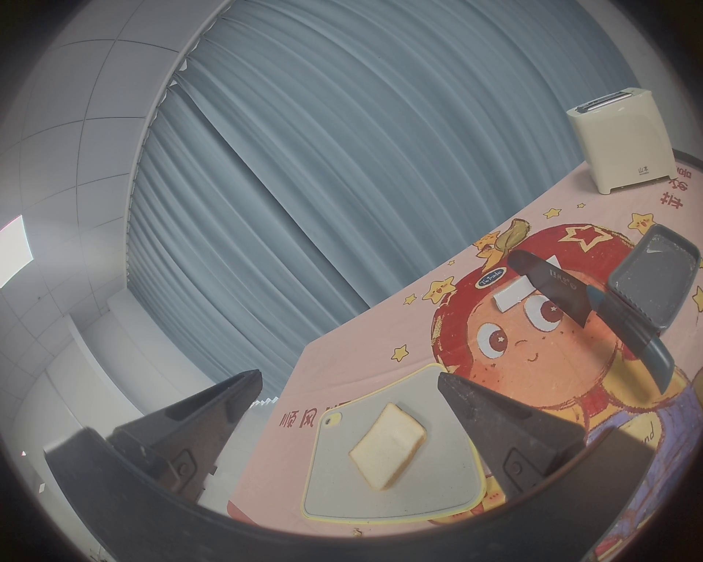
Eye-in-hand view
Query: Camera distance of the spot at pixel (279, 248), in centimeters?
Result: I'd say 108.7 cm.
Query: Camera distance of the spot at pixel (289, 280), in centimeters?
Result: I'd say 118.3 cm.
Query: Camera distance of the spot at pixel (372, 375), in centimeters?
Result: I'd say 33.6 cm.
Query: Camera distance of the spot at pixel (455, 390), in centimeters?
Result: I'd say 7.8 cm.
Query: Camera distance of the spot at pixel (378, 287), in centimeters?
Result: I'd say 108.4 cm.
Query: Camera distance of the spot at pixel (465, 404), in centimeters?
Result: I'd say 7.0 cm.
